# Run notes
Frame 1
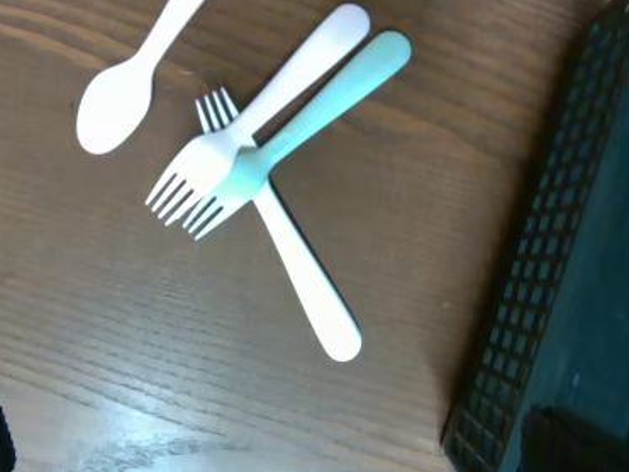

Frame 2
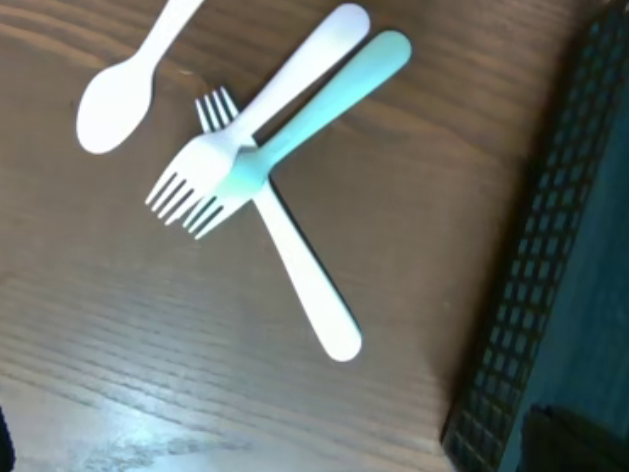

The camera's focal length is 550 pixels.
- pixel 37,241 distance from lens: 28 cm
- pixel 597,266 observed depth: 33 cm
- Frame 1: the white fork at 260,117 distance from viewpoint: 30 cm
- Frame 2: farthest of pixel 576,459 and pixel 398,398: pixel 398,398
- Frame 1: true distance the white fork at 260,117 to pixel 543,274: 16 cm
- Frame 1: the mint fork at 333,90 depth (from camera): 31 cm
